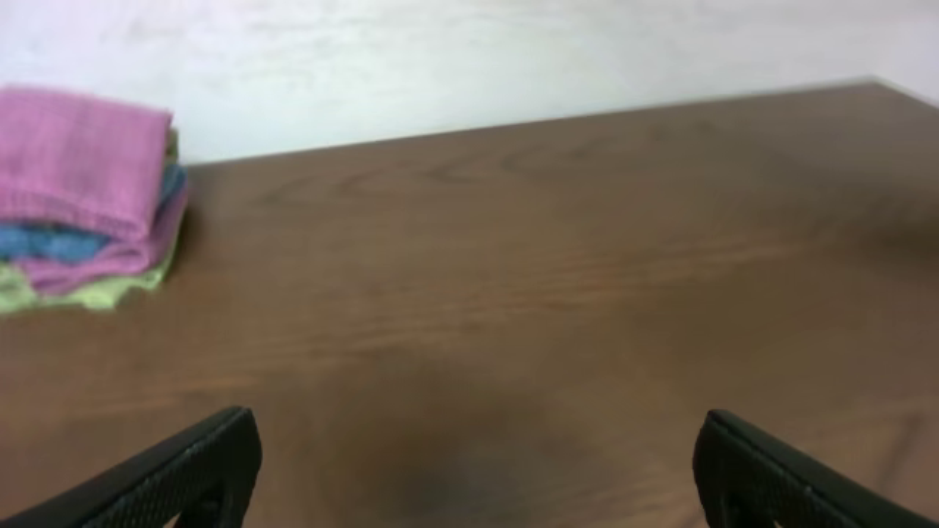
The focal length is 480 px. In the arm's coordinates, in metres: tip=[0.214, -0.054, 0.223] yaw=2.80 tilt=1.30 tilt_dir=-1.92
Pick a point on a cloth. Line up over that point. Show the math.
Cloth: pixel (82, 144)
Where the gripper would land: below the image
Error right in the image ≈ -0.315 m
Error up in the image ≈ 0.300 m
Image right, in the arm's axes = (cos(yaw), sin(yaw)) = (cos(2.80), sin(2.80)) = (-0.942, 0.335)
Image up, in the arm's axes = (-sin(yaw), cos(yaw)) = (-0.335, -0.942)
Move = error right × image right + error up × image up = -0.315 × (-0.942, 0.335) + 0.300 × (-0.335, -0.942) = (0.196, -0.388) m
Goal = tip + move = (0.214, -0.054) + (0.196, -0.388) = (0.410, -0.442) m
Distance to move = √(0.196² + (-0.388)²) = 0.435 m
Lined up before the move (within 0.02 m)? 0.435 ≥ 0.02, so no
